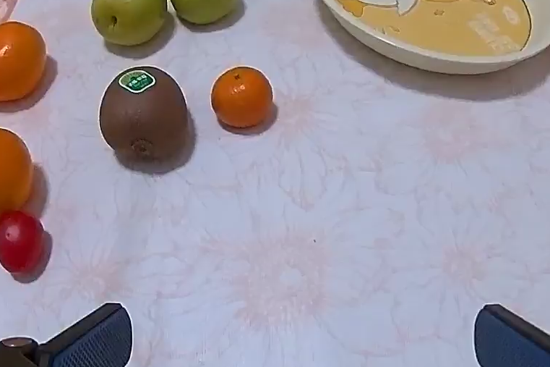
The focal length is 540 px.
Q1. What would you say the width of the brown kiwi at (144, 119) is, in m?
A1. 0.052 m

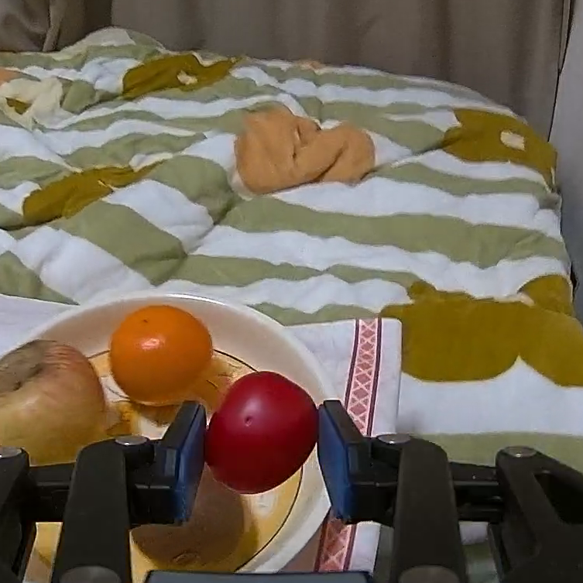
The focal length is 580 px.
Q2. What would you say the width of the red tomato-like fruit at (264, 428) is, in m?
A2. 0.025 m

